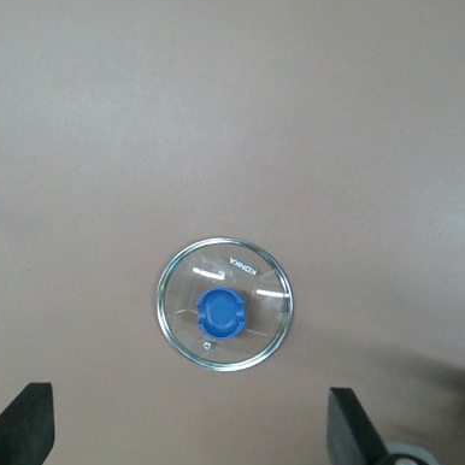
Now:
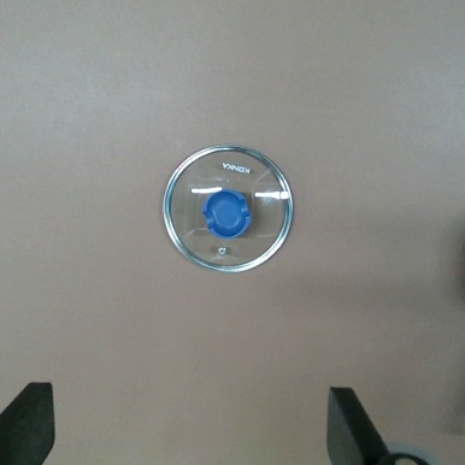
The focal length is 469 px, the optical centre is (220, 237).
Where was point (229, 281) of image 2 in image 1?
[206, 376]
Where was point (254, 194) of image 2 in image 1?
[255, 291]
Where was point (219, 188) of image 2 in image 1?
[220, 280]
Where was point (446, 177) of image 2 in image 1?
[455, 329]
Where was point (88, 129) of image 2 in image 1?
[104, 186]
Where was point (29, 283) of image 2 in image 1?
[1, 323]
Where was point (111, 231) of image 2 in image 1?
[99, 294]
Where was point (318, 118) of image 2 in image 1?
[338, 236]
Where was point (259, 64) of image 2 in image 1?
[292, 168]
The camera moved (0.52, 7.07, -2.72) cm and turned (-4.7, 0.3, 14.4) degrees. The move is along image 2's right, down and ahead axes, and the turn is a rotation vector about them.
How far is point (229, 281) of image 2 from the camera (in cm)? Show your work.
In image 1: (206, 376)
Lens distortion: small
Without the rotation = (206, 376) rotated by (4.7, -0.3, -14.4) degrees = (233, 335)
Parallax in y = 335 - 281 = 54 px
Pixels from centre = 335 - 237 = 98 px
Depth = (focal length × move down - pixels from centre × move ahead) / parallax = (469 × 7.07 - 98 × (-2.72)) / 54 = (3315.83 - (-266.56)) / 54 = 3582.39 / 54 = 66.3 cm
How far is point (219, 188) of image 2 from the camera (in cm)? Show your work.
In image 1: (220, 280)
Lens distortion: small
Without the rotation = (220, 280) rotated by (4.7, -0.3, -14.4) degrees = (223, 241)
Parallax in y = 241 - 188 = 53 px
Pixels from centre = 241 - 237 = 4 px
Depth = (focal length × move down - pixels from centre × move ahead) / parallax = (469 × 7.07 - 4 × (-2.72)) / 53 = (3315.83 - (-10.88)) / 53 = 3326.71 / 53 = 62.8 cm
